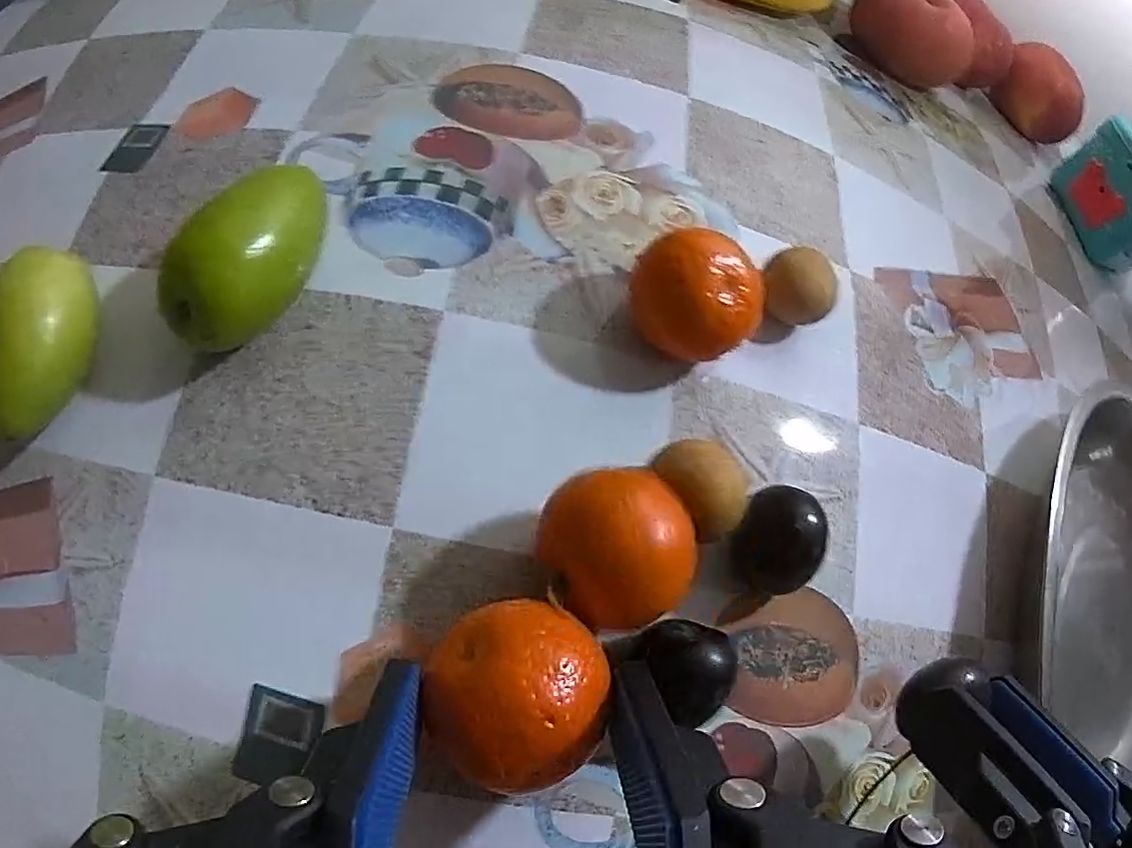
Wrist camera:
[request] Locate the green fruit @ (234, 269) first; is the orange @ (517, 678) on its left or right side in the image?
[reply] Right
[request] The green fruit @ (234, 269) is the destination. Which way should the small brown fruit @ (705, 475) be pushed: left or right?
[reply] Left
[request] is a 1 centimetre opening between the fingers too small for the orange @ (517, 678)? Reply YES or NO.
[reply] YES
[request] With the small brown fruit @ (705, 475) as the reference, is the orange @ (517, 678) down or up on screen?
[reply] Down
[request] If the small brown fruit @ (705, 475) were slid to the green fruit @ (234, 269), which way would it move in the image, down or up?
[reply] Up
